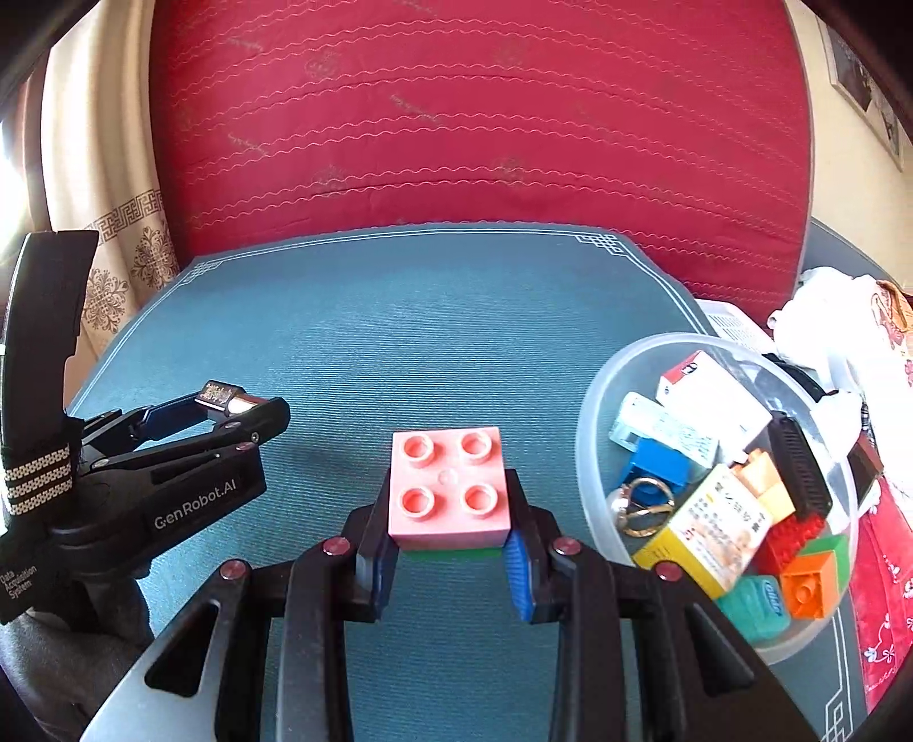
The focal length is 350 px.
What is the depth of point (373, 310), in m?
0.33
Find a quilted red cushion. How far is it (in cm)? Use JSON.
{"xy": [654, 122], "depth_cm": 43.9}
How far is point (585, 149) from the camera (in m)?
0.49
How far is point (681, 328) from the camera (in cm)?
29.5
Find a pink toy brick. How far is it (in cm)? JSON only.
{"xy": [448, 485], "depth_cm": 9.1}
